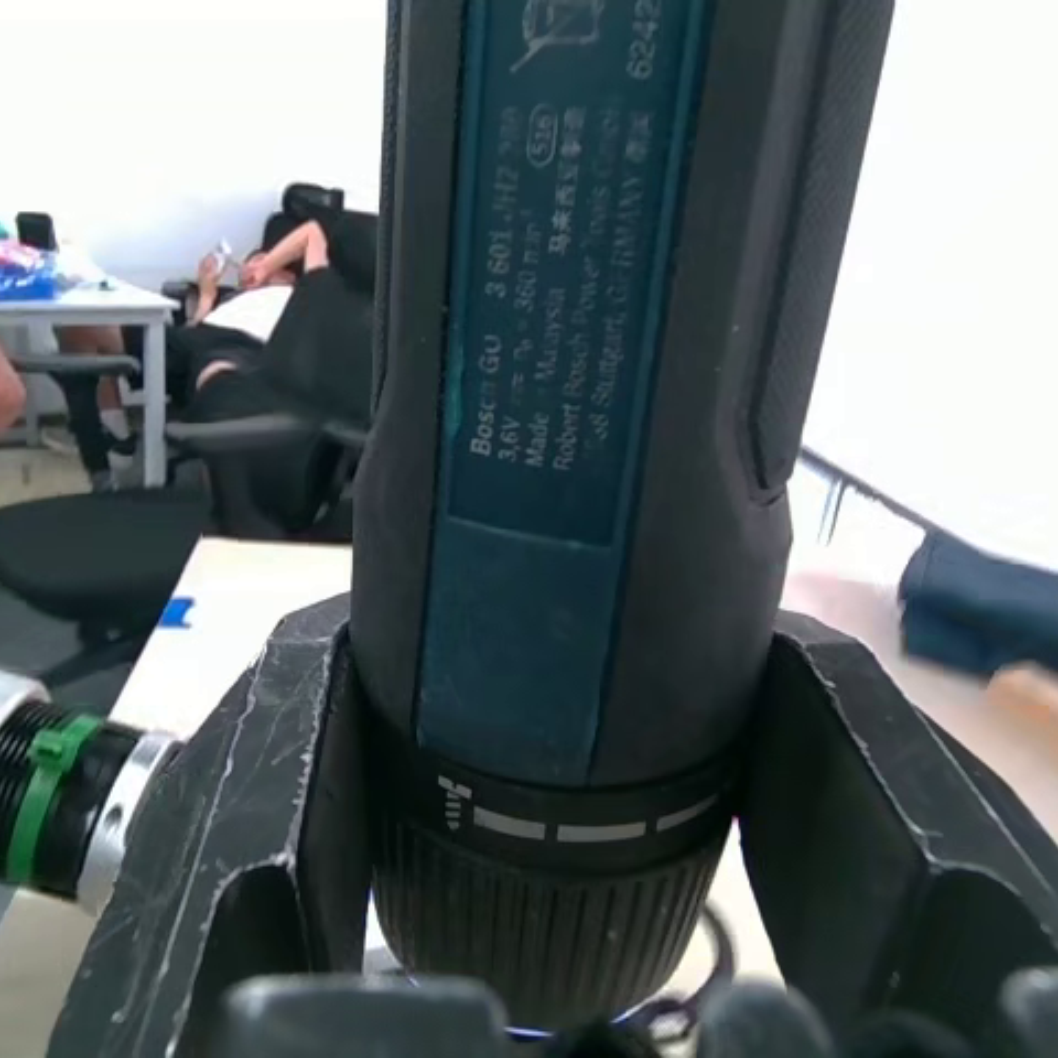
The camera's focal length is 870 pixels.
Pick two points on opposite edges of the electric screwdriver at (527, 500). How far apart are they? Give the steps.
Actual span ≈ 3.4 cm
Endpoints: (355, 487), (788, 520)
Span in pixels = √((788 − 355)² + (520 − 487)²) = 434 px
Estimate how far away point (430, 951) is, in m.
0.085
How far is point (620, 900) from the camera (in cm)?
7.6
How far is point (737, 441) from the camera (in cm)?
6.1
